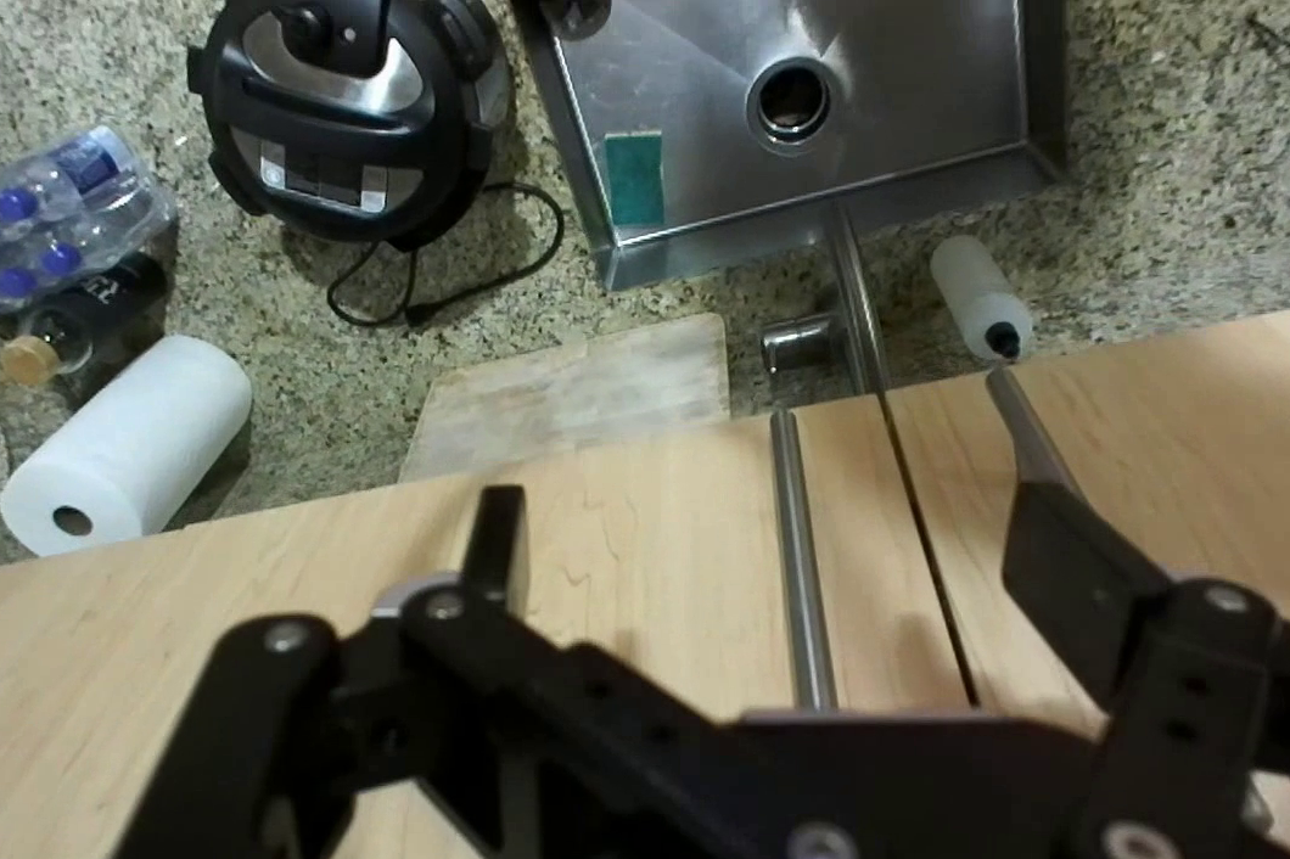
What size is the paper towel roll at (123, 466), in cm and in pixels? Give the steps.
True size ≈ 31.5 cm
Opposite edges: (33, 551), (235, 362)
Size in the image = √((235 - 33)² + (551 - 362)²) = 277 px
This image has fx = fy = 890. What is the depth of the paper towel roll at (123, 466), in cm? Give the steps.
Depth = focal length × true size / size in the image = 890 × 31.5 / 277 = 101.2 cm
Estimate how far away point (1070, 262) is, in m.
1.001
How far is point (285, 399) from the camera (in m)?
1.183
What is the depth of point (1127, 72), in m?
0.889
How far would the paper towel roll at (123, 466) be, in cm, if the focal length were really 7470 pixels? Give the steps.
Depth = focal length × true size / size in the image = 7470 × 31.5 / 277 = 849.5 cm
